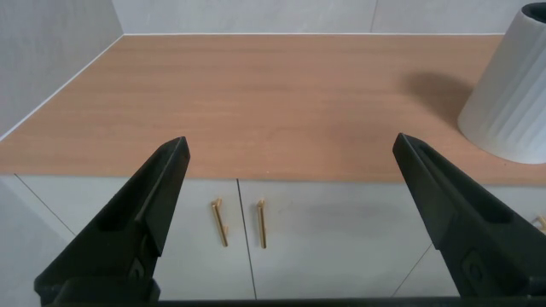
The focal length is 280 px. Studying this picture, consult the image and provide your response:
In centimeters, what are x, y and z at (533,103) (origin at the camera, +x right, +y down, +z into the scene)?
(37.2, -7.6, 39.2)

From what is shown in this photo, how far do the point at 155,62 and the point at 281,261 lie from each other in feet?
2.010

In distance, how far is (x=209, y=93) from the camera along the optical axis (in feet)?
1.996

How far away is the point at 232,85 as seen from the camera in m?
0.635

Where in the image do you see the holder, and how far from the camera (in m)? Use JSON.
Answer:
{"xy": [512, 94], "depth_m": 0.407}

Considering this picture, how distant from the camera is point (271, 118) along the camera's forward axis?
21.24 inches

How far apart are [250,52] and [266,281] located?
67.4 centimetres

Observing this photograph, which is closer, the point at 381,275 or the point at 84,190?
the point at 84,190

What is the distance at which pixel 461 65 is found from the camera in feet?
2.385

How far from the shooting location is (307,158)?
1.493ft

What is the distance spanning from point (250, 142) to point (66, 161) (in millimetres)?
306

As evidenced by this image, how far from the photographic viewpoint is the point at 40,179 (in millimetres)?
488

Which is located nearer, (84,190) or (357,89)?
(84,190)

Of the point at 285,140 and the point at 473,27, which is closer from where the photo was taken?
the point at 285,140

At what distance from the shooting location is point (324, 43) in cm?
82.8

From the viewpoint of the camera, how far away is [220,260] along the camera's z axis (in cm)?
72.4

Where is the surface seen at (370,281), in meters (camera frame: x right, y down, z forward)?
(0.286, 0.363, 0.804)

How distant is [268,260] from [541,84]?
2.044 ft
